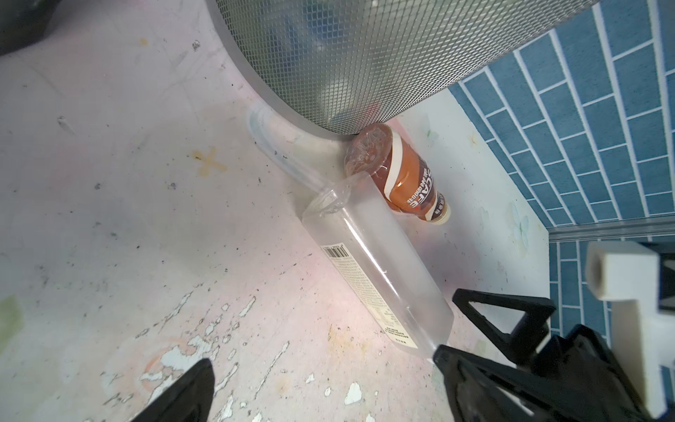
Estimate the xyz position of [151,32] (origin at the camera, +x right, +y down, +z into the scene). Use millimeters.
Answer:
(-124, -130, 166)

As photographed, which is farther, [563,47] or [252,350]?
[563,47]

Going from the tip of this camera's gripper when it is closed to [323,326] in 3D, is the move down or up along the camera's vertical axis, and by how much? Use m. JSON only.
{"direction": "down", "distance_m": 0.032}

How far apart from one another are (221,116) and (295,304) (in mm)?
156

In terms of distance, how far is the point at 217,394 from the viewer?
164mm

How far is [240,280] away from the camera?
0.18 metres

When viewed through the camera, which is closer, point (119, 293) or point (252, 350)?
point (119, 293)

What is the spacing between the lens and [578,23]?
32.3 cm

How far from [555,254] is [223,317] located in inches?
36.72

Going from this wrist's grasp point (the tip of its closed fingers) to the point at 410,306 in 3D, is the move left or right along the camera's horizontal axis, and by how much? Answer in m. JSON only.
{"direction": "right", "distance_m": 0.072}

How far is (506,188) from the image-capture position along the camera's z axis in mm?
530

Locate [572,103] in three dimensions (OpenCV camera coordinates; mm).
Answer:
(420, -206, 408)

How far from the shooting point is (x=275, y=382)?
0.618 feet

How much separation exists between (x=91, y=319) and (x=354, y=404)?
0.22 metres

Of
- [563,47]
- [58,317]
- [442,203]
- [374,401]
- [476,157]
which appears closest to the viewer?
[58,317]

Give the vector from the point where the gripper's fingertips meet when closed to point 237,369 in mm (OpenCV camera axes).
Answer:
(-66, 44, 80)

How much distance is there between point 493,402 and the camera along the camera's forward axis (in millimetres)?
68

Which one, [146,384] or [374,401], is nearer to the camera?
[146,384]

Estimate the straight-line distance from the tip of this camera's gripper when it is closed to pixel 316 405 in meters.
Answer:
0.14

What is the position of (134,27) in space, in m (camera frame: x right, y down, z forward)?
(-0.132, -0.129, 0.161)

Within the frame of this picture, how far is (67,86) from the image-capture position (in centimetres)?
13.9

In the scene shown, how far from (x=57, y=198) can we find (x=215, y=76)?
127 millimetres

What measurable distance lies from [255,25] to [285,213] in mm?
127

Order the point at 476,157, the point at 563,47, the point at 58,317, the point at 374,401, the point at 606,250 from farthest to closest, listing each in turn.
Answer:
1. the point at 476,157
2. the point at 563,47
3. the point at 374,401
4. the point at 606,250
5. the point at 58,317

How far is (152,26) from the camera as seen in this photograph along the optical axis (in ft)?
0.55

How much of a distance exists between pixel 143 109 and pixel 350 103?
0.15 m

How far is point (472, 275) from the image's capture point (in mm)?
394
